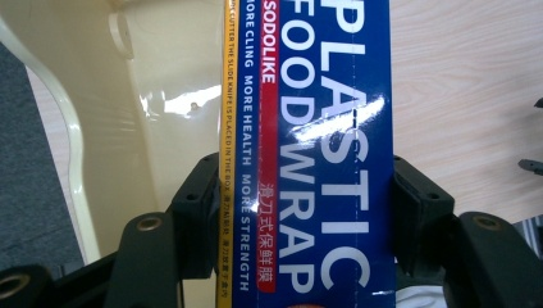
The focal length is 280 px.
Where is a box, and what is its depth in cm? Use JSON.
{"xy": [306, 171], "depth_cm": 8.4}
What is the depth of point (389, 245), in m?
0.084
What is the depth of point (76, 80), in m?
0.220
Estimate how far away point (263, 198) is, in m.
0.083
